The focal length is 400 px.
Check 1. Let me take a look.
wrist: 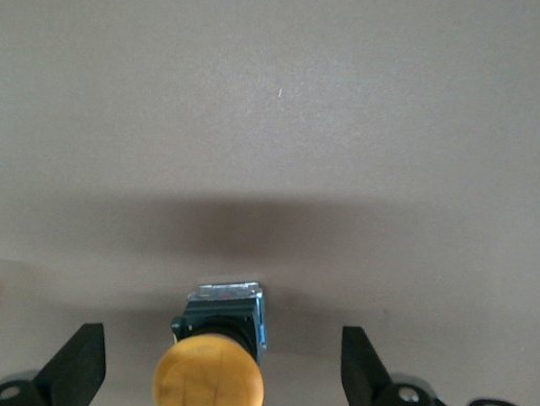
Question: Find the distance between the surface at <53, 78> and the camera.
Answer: Roughly 20 cm.

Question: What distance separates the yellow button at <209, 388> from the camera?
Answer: Roughly 14 cm.

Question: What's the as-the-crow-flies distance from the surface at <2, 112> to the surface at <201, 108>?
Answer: Roughly 11 cm.

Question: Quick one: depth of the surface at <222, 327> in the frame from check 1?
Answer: Roughly 17 cm.

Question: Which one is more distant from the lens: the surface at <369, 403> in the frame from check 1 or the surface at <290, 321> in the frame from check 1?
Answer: The surface at <290, 321> in the frame from check 1.

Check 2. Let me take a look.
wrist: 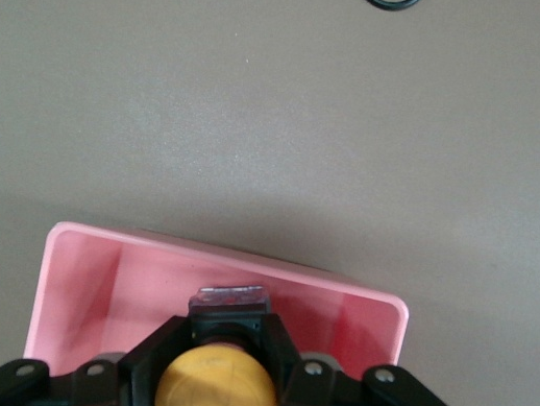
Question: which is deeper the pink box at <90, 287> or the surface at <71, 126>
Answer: The surface at <71, 126>.

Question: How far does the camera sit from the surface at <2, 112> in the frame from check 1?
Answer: Roughly 20 cm.

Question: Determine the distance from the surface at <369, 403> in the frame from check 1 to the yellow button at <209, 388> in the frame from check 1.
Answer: Roughly 5 cm.

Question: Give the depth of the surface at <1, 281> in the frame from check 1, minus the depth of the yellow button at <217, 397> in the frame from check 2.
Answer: 9 cm.

